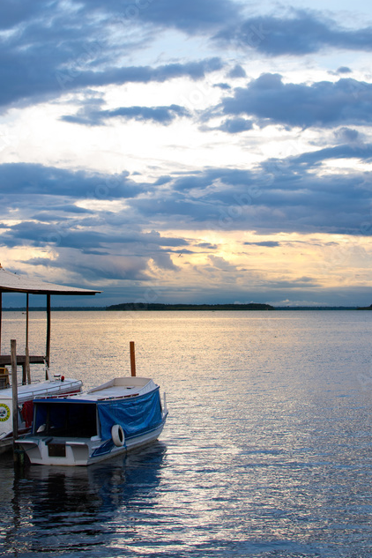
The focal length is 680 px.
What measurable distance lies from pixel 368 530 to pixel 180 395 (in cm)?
3002

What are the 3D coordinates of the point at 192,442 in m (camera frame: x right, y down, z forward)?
(0.28, 7.70, 33.06)

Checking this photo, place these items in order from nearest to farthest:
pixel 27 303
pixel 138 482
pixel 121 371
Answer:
pixel 138 482, pixel 27 303, pixel 121 371

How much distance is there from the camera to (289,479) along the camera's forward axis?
26.2 m

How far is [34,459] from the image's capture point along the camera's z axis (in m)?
27.0

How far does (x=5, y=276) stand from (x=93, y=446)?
46.6ft

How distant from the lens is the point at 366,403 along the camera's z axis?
46.1 m

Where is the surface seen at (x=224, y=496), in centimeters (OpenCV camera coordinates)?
(126, 727, 2371)

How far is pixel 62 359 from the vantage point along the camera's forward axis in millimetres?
79813

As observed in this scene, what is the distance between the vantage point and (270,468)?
28.0 metres

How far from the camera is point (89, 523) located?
20.7 metres

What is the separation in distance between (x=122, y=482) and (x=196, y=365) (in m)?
49.3

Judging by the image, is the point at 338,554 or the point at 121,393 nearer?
the point at 338,554

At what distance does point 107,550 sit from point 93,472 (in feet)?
28.9

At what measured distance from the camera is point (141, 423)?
31.5 metres

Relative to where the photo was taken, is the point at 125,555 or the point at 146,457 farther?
the point at 146,457

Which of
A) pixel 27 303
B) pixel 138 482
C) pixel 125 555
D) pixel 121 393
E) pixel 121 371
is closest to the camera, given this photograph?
pixel 125 555

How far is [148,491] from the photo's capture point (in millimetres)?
24508

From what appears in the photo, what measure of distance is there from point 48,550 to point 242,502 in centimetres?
720

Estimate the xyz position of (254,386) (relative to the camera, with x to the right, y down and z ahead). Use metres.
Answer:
(5.41, 8.55, 55.87)

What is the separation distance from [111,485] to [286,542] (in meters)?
8.14

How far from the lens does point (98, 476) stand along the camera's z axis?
26553 mm
